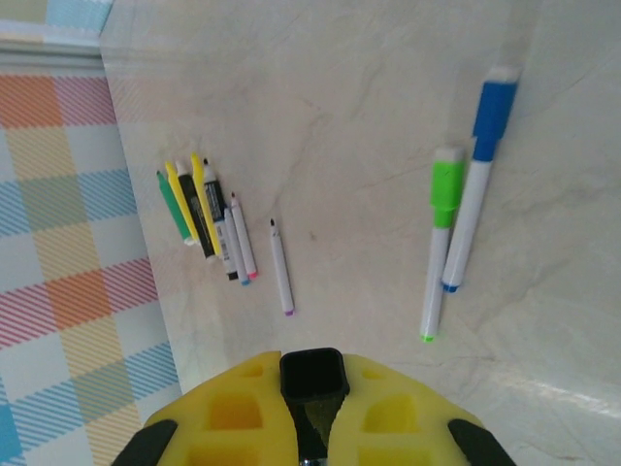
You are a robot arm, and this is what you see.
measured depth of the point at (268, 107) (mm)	312
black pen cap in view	Yes
